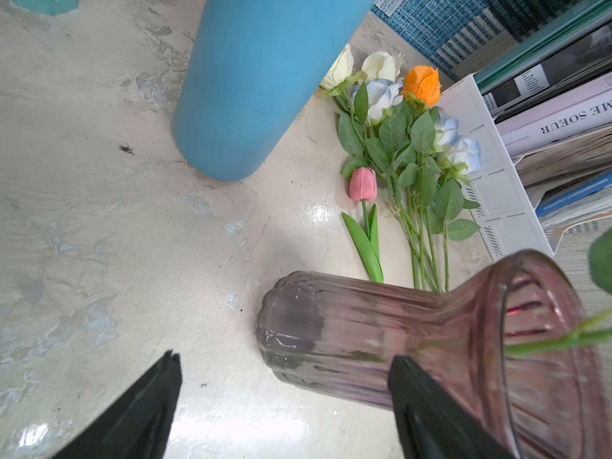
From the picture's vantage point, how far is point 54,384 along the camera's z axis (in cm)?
17.3

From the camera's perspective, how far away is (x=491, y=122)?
0.447m

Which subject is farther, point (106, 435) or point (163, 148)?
point (163, 148)

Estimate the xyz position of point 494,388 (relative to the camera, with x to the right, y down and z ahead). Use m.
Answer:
(0.060, 0.048, 0.088)

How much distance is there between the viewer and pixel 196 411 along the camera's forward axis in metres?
0.218

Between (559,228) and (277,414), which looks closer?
(277,414)

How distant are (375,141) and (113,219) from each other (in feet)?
1.068

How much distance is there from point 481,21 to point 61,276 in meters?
0.765

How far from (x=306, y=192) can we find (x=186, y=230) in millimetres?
148

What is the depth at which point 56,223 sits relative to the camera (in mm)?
187

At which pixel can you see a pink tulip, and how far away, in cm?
(362,183), 34.2 cm

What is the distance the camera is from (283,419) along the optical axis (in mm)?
258

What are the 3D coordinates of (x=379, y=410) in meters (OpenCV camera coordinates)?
(0.087, 0.204, 0.323)

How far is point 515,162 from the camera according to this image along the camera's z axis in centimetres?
47.8

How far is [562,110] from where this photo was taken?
0.419m

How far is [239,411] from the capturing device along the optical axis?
23.7 centimetres

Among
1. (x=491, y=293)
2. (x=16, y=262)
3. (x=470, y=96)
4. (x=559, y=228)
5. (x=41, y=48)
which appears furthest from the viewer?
(x=559, y=228)

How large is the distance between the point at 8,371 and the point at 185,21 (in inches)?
13.30
